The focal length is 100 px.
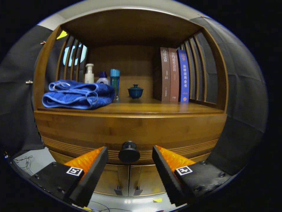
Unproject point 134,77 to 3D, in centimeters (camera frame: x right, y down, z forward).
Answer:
(-3.5, -17.4, 50.0)

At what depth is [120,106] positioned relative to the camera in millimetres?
226

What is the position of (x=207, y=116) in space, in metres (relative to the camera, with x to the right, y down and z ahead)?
(0.157, 0.026, 0.185)

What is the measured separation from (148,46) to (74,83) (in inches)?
18.87

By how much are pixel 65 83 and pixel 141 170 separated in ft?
1.051

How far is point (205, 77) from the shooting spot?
0.284m

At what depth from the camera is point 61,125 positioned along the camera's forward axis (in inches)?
6.11

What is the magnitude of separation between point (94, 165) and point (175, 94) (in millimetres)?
378

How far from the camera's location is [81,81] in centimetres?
41.7

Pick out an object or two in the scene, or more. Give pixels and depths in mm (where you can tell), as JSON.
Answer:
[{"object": "white pump bottle", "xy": [89, 73], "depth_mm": 353}, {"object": "blue cap", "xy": [102, 78], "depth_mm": 382}, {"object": "wooden tabletop", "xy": [145, 107]}, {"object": "drawer", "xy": [131, 129], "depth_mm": 172}, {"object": "folded blue towel", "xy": [78, 94], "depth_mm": 176}, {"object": "small dark teal lidded cup", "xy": [135, 91], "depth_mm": 400}]

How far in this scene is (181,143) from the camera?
0.631ft

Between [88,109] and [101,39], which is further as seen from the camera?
[101,39]

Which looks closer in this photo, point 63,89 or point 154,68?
point 63,89

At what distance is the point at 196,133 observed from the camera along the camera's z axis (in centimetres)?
19.1

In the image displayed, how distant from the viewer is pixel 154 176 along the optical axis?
0.203 metres

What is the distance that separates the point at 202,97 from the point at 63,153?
1.649 feet

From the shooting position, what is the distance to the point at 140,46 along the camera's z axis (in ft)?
1.546

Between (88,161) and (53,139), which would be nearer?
(88,161)
